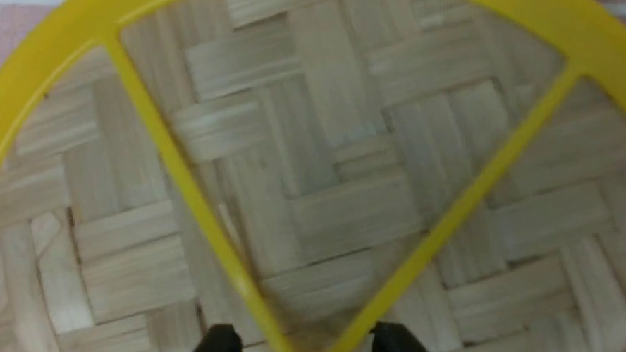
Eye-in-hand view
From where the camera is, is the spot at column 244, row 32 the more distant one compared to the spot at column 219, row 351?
Yes

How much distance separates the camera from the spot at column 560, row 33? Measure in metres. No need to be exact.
0.15

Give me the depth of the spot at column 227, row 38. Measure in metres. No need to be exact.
0.16

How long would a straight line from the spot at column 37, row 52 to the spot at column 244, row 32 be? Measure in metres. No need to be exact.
0.05

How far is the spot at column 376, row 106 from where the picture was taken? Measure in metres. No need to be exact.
0.16

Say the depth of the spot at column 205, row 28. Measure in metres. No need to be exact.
0.16

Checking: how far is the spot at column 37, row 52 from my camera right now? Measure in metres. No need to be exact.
0.16

